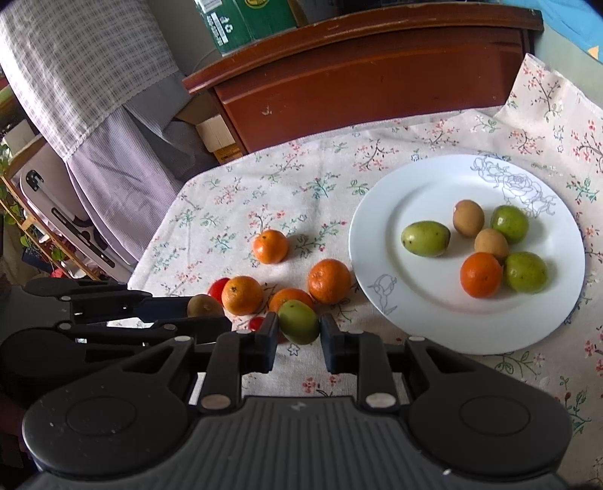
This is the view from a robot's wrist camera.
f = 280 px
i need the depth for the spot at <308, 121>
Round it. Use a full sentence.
The spot at <308, 121> appears at a camera distance of 36 centimetres.
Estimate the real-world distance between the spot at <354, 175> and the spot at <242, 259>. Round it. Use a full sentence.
Going straight from the spot at <354, 175> to the spot at <242, 259> covers 15 centimetres.
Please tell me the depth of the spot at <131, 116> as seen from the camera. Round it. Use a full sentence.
The image puts the spot at <131, 116> at a depth of 46 centimetres.
